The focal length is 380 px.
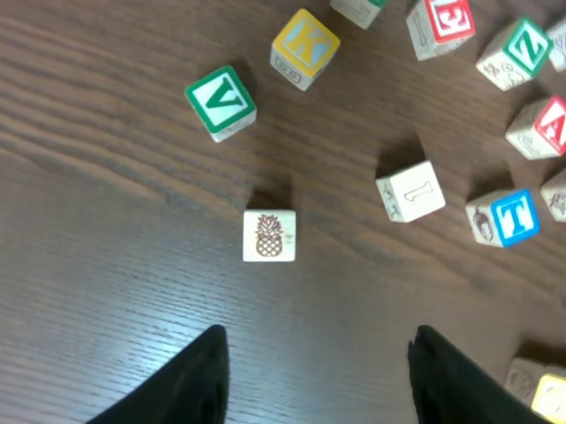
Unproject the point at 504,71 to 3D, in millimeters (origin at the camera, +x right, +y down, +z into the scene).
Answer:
(151, -97, 249)

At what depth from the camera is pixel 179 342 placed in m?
0.252

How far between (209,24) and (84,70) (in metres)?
0.081

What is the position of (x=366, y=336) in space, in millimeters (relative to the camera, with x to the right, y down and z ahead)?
(58, 87, 263)

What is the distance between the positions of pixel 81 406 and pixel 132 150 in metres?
0.164

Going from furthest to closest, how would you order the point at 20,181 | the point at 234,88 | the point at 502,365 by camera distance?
1. the point at 502,365
2. the point at 20,181
3. the point at 234,88

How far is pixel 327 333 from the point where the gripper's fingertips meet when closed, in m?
0.174

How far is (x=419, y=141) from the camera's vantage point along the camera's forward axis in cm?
26.3

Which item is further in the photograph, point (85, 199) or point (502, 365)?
point (502, 365)

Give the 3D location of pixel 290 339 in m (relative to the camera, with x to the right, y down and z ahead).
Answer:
(0.006, 0.086, 0.258)

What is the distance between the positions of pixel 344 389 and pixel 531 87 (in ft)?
0.848

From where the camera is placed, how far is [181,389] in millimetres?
66

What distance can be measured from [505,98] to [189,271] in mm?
254

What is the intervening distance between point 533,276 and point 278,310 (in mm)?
193

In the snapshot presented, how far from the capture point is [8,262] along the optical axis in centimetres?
24.3

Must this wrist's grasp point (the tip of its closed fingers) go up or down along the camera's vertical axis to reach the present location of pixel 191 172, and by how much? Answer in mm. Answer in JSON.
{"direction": "up", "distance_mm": 59}

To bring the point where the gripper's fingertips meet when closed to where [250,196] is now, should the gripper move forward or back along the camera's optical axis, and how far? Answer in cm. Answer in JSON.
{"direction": "forward", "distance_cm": 15.9}

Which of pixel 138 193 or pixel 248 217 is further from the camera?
pixel 138 193

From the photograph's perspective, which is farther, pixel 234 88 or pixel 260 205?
pixel 260 205

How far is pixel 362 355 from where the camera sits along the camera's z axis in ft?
0.863

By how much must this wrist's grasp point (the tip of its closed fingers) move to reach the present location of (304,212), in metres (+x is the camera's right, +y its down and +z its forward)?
(0.008, -0.033, 0.162)

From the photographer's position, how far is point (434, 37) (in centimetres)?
23.1

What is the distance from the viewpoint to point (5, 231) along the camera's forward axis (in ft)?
0.793

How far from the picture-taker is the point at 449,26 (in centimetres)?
23.1

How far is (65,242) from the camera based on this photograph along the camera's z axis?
0.245 m

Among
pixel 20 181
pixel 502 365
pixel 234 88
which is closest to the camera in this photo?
pixel 234 88

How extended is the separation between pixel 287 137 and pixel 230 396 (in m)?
0.176
